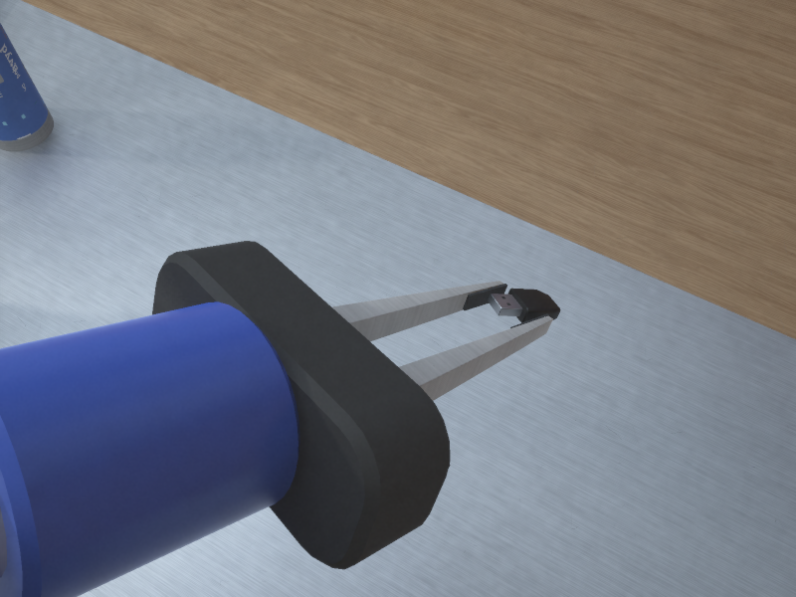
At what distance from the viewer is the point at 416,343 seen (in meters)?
0.594

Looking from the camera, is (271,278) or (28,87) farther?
(28,87)

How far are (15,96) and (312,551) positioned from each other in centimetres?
59.9

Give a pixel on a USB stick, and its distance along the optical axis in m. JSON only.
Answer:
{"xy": [523, 304], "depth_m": 0.334}

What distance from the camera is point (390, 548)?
1.672 feet

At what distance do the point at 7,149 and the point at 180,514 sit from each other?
2.084 feet

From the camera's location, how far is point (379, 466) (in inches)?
7.75

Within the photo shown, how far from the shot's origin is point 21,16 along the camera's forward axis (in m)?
0.805

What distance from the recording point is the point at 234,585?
0.497 m

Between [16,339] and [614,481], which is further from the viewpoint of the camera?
[16,339]

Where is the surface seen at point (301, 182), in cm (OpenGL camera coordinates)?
(-9.0, 10.9, -68.2)

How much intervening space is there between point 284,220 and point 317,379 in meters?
0.466

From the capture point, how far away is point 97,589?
0.495m

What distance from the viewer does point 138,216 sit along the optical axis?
661mm

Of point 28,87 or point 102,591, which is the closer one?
point 102,591

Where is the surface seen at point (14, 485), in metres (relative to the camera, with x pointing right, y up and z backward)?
(-0.084, -0.041, -0.159)

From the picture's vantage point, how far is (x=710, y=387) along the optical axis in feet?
1.884

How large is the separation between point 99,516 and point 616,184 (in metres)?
1.428
